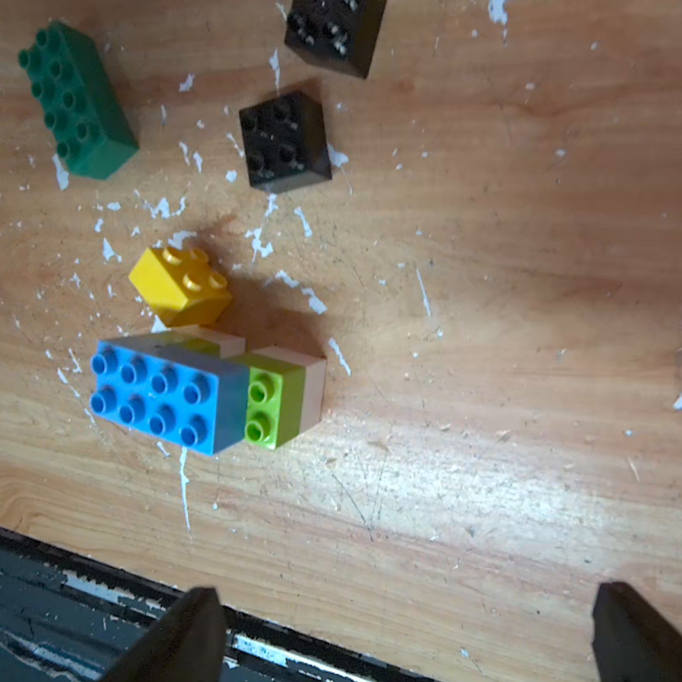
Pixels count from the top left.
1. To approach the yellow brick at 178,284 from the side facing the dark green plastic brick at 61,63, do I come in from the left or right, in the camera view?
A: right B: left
B
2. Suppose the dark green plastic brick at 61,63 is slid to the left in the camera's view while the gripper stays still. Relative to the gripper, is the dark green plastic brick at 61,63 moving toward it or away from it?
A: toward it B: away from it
B
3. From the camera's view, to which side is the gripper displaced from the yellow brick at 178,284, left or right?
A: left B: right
B
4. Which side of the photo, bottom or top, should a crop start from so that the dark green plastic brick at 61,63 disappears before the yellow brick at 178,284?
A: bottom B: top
B
